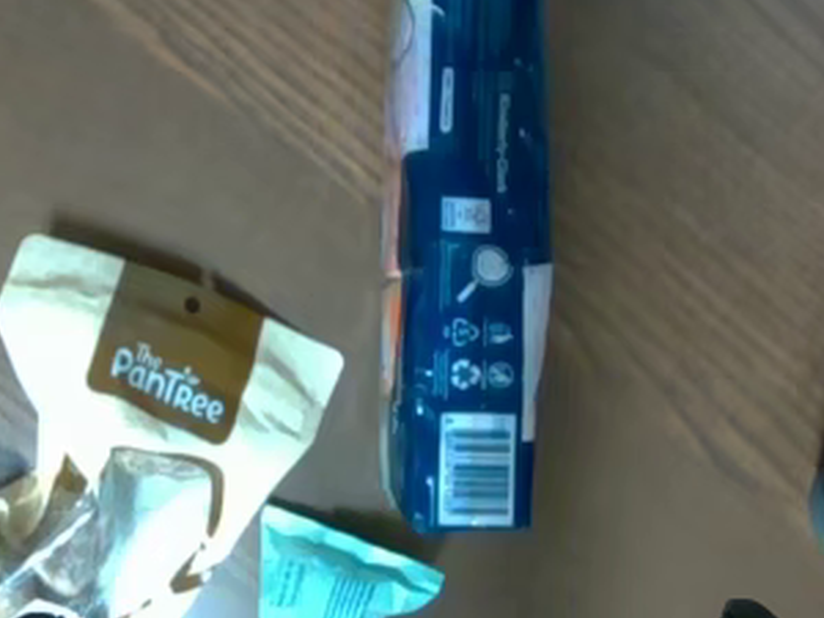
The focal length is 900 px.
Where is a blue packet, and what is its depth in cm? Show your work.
Pixel: (468, 199)
Endpoints: (388, 205), (547, 208)
Span in pixels = √((547 − 388)² + (208 − 205)²) = 159 px
Actual span ≈ 6.7 cm
Distance from the camera = focal length × actual span ÷ span in pixels = 900 × 6.7 ÷ 159 = 37.9 cm
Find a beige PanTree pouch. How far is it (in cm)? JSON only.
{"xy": [177, 385], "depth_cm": 38.3}
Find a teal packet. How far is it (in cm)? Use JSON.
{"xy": [333, 583], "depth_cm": 39.5}
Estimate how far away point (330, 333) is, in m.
0.43
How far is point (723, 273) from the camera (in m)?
0.45
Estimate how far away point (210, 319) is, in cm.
40.3
